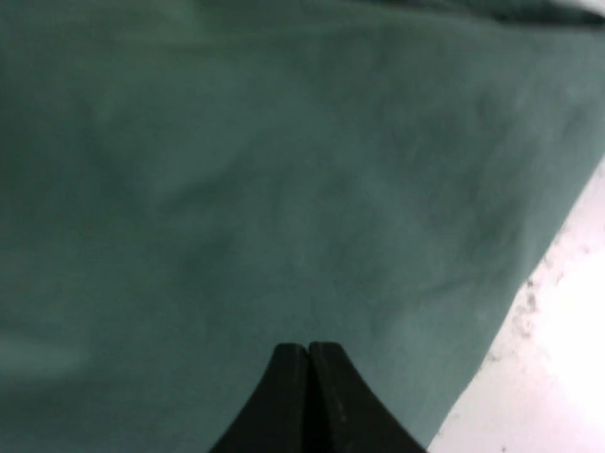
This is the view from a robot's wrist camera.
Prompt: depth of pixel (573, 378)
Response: 0.230 meters

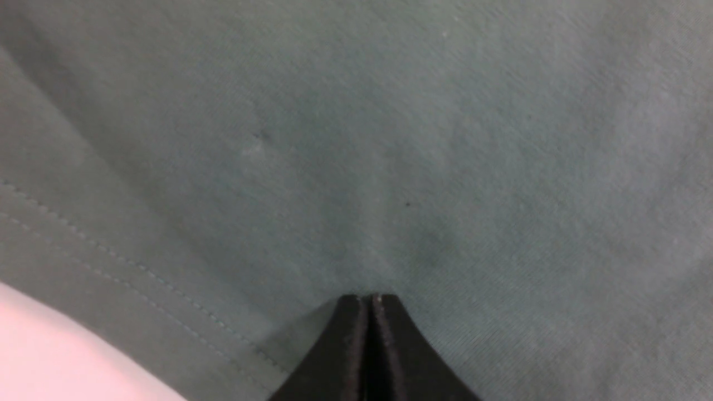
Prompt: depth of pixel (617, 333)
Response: 0.113 meters

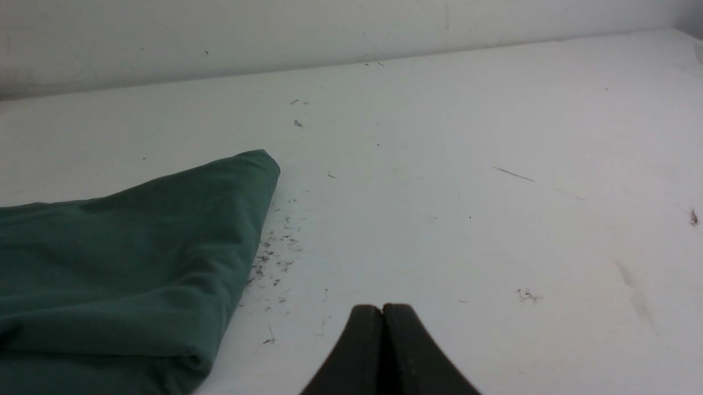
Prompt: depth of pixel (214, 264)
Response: 0.333 meters

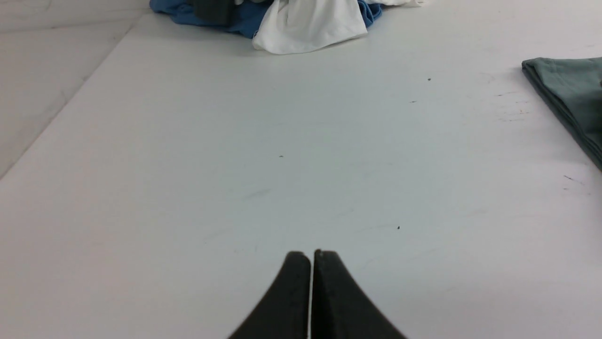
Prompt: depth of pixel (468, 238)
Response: 0.278 meters

